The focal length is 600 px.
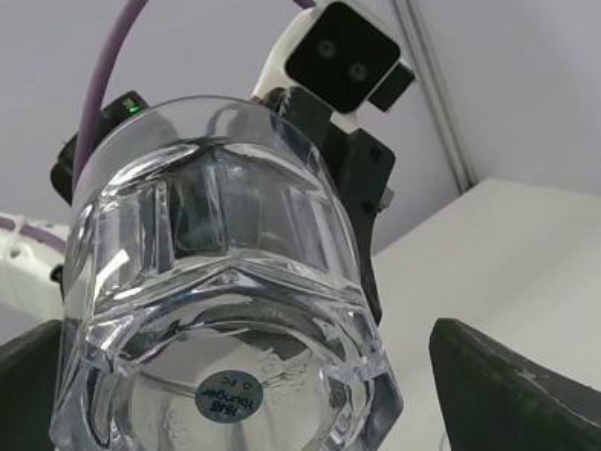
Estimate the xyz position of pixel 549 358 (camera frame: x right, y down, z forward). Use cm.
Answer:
(26.4, 14.2, 64.4)

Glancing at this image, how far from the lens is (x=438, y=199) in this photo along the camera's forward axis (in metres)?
1.113

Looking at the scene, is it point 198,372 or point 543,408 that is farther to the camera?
point 198,372

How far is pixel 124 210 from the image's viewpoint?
5.02 inches

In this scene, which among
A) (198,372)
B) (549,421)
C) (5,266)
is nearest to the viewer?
(549,421)

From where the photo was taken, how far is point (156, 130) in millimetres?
155

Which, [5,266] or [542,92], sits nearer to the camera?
[5,266]

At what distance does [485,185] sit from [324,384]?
998 millimetres

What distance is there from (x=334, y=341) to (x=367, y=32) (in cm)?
19.6

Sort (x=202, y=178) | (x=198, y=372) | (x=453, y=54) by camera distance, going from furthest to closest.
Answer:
(x=453, y=54) > (x=202, y=178) > (x=198, y=372)

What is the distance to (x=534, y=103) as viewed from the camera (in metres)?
0.889

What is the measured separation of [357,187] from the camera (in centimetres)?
24.3

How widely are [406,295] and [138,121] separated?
0.726 metres

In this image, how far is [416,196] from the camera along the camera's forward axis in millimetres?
1091

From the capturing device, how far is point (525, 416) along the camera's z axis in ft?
0.314

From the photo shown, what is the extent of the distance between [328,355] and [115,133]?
0.098 meters

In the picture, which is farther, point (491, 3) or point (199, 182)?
point (491, 3)

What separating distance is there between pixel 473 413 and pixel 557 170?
88.3 cm

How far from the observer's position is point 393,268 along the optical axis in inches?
36.95

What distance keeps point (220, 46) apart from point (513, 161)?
50.1cm

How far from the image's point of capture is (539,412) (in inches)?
3.57

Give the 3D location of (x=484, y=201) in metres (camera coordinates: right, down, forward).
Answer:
(0.302, -0.040, 1.009)

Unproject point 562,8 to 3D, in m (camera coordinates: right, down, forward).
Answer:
(0.324, -0.269, 0.768)
